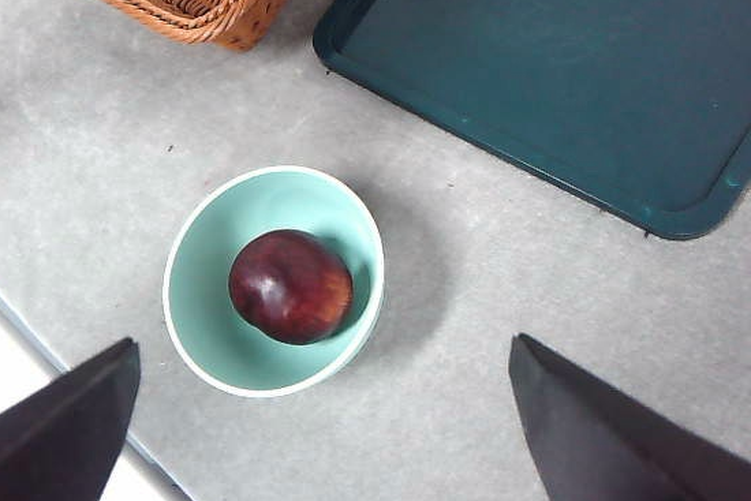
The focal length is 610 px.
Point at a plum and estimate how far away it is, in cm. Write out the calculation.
Location: (290, 284)
Opposite edges: (239, 252), (341, 321)
Apparent size = sqrt((341 - 239)**2 + (321 - 252)**2) = 123 px
True size ~ 6.4 cm
Distance from the camera = focal length * true size / apparent size = 610 * 6.4 / 123 = 31.7 cm
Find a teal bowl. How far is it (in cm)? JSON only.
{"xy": [194, 314], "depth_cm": 33.7}
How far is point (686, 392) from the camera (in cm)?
28.6
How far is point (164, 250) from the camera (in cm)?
40.4
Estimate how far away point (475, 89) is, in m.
0.370
